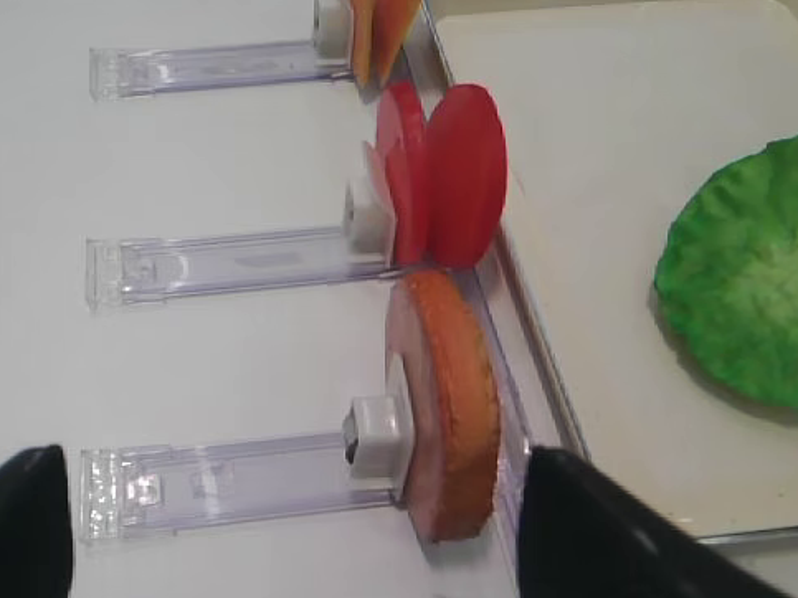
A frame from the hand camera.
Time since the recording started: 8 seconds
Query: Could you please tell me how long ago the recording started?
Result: 8 seconds
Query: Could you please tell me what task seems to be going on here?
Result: Assembling a toy sandwich or burger
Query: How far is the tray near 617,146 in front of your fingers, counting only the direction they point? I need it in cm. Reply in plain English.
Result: About 33.1 cm.
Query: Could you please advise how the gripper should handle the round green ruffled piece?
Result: Grip it gently by its edge and keep it level while lifting it.
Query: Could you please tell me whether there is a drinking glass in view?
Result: No, there is no drinking glass in view.
